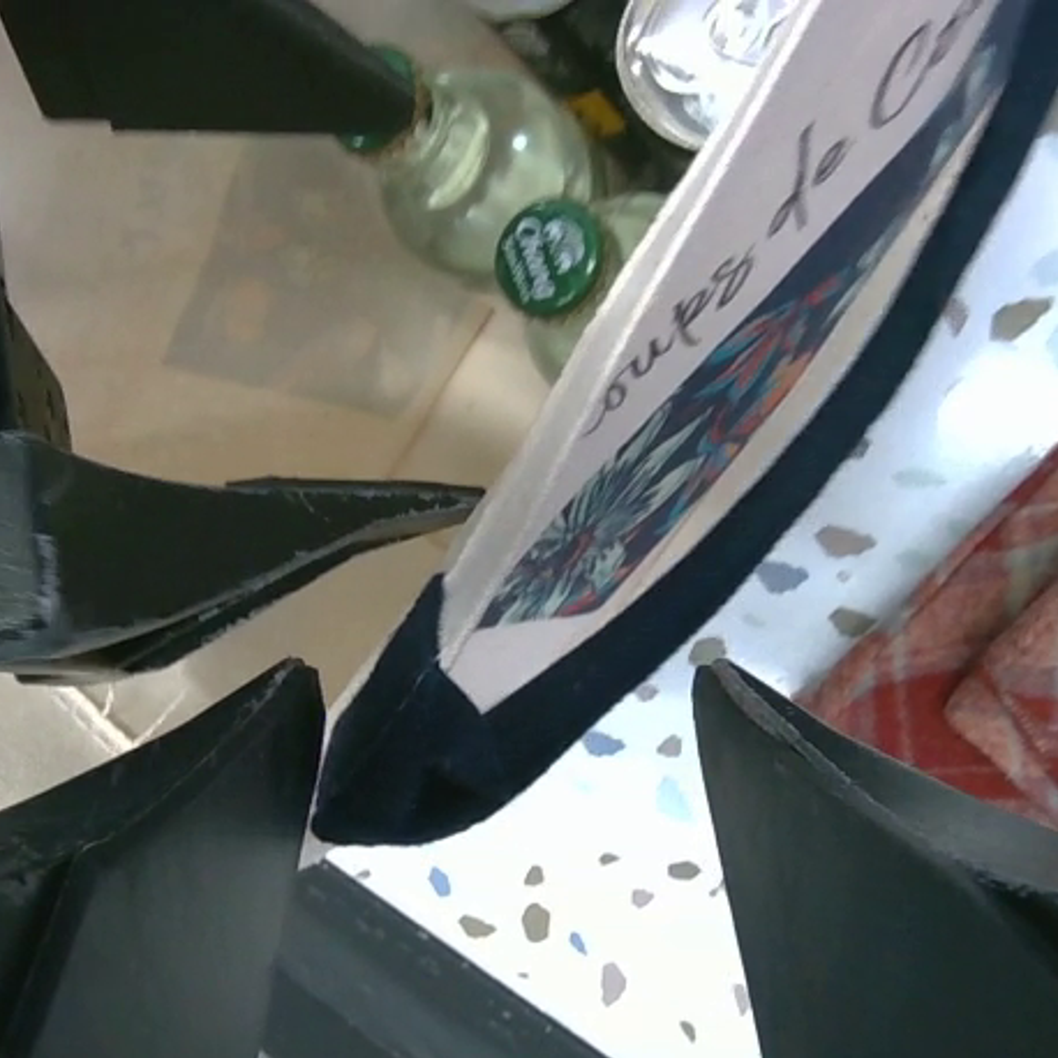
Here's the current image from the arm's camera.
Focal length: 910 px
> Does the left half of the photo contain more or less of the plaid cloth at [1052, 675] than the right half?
less
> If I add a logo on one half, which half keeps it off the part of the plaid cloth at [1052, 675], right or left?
left
